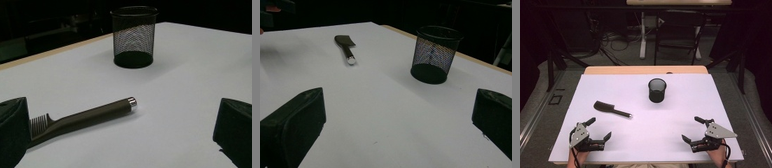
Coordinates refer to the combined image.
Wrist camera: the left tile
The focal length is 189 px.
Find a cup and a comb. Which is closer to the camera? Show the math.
Cup: at (133, 36), depth ~ 33.8 cm
Comb: at (90, 117), depth ~ 23.4 cm
Comparison: 23.4 < 33.8
Closer: comb
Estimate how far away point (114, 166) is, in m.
0.188
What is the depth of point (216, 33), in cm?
55.3
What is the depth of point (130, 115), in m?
0.254
